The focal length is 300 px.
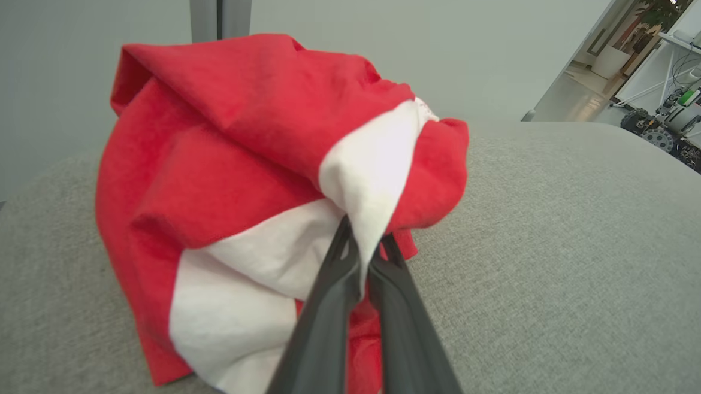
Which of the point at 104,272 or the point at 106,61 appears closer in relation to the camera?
the point at 104,272

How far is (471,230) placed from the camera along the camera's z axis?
20.0 centimetres

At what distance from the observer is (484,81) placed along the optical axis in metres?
0.744

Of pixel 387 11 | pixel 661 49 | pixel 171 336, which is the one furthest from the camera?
pixel 661 49

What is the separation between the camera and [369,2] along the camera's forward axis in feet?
1.542

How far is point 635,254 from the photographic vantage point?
23.3cm

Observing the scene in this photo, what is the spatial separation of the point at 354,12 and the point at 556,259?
0.459 m

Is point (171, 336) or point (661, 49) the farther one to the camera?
point (661, 49)

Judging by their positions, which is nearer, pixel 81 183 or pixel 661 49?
pixel 81 183

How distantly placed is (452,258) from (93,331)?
17.9 cm

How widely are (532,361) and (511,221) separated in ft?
0.344

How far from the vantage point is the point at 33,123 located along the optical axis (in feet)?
1.214

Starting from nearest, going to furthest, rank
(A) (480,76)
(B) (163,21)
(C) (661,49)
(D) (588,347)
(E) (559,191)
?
(D) (588,347), (E) (559,191), (B) (163,21), (A) (480,76), (C) (661,49)

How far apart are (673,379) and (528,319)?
98mm

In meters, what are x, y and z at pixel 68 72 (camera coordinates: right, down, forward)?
(-0.352, -0.156, 0.353)

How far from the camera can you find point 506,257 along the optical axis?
19.0 cm

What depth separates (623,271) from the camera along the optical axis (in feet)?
0.698

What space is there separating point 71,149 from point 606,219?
66.5 centimetres

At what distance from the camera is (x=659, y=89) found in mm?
2263

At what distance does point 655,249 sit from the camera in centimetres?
24.8

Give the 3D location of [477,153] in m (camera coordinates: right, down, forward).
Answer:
(0.128, -0.043, 0.291)

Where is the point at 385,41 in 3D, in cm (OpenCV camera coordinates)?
(6.5, -28.5, 53.4)

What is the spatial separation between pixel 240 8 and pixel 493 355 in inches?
18.79
